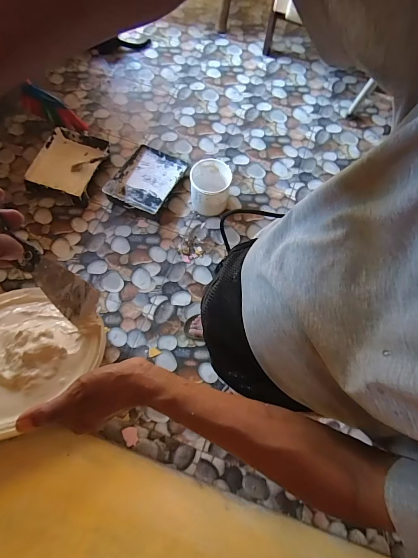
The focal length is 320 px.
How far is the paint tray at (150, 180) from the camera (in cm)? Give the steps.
Endpoints: (163, 152), (125, 205)
Physical size: about 32.3 cm
Size in the image = sqrt((163 - 125)^2 + (205 - 152)^2) = 65 px
Depth = focal length * physical size / size in the image = 320 * 32.3 / 65 = 159.0 cm
